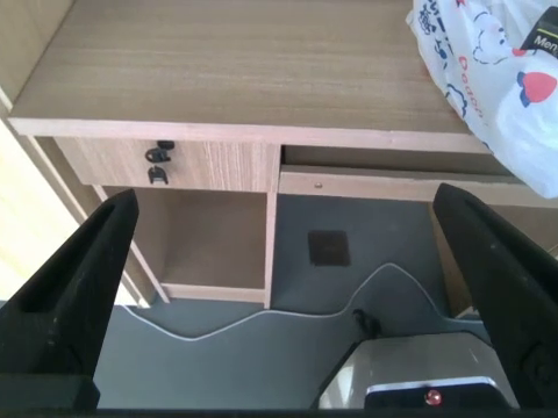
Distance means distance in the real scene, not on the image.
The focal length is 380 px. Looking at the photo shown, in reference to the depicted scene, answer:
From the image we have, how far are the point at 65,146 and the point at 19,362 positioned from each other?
46.4 centimetres

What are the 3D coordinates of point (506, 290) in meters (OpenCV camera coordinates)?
(0.056, 0.021, 0.099)

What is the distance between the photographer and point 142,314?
973 millimetres

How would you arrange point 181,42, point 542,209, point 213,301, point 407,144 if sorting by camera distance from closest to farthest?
point 407,144
point 181,42
point 542,209
point 213,301

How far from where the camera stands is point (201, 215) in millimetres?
1019

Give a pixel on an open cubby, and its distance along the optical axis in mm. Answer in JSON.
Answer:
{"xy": [214, 237], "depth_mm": 983}

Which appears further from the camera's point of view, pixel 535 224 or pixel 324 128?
pixel 535 224

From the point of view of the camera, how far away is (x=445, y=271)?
42.62 inches

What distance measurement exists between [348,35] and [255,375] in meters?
0.763

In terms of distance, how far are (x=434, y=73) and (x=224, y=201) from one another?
2.257 feet

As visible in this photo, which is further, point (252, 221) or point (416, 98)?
point (252, 221)

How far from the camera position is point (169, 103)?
430 millimetres

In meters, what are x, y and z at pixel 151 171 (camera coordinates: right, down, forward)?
(-0.162, -0.048, 0.471)

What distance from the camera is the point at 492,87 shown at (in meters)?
0.372

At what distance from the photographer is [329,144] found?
0.440m

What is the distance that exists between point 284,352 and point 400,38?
2.429ft

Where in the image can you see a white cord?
(223,329)

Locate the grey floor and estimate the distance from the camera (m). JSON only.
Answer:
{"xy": [329, 289], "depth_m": 1.049}

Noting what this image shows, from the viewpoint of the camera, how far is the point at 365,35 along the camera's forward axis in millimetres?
530

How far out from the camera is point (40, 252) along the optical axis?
0.664 meters
